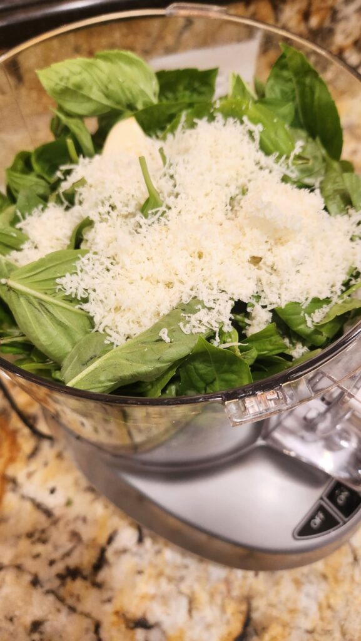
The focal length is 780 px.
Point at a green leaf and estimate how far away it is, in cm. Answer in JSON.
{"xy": [129, 355], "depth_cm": 38.0}
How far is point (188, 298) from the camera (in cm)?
39.2
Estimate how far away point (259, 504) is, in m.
0.416
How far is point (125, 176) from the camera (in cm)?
42.6
